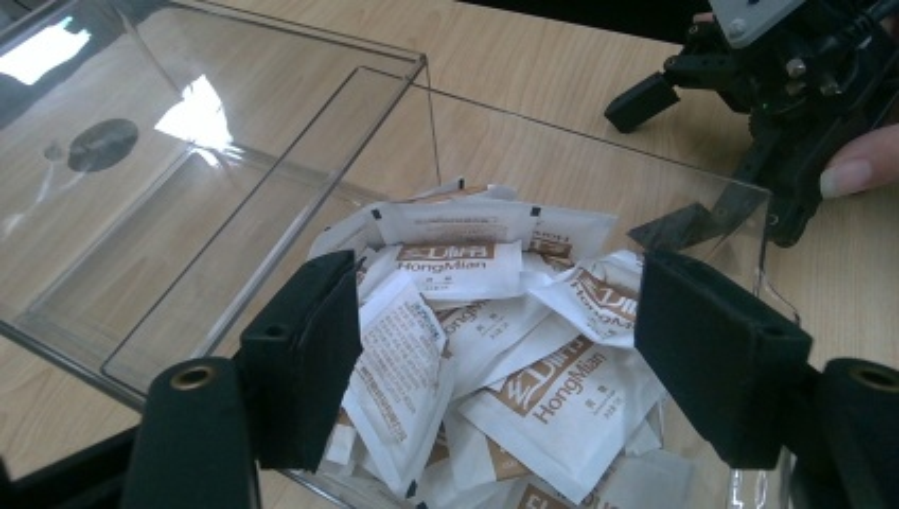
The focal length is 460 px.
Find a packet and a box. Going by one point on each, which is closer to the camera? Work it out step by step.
Packet: at (401, 378), depth ≈ 15.8 cm
Box: at (166, 208), depth ≈ 29.0 cm
Comparison: 15.8 < 29.0
Closer to the camera: packet
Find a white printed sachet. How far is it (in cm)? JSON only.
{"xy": [562, 414], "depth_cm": 15.3}
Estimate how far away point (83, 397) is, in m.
0.230
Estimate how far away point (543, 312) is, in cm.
17.4
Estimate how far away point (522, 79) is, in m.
0.338
